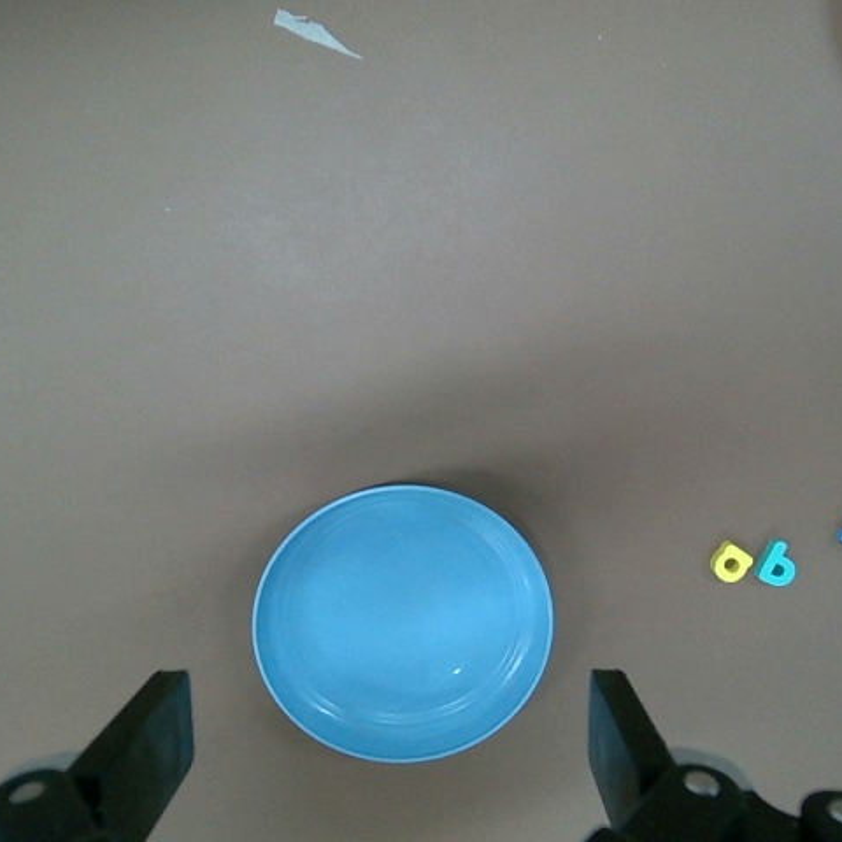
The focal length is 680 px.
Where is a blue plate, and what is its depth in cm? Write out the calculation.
Location: (404, 618)
Edges: (253, 624), (551, 624)
Apparent size = 551 - 253 = 298 px
Physical size ≈ 19.6 cm
Depth = focal length · physical size / apparent size = 680 · 19.6 / 298 = 44.7 cm
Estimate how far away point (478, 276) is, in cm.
43.2
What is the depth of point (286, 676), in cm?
45.4
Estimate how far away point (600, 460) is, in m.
0.460
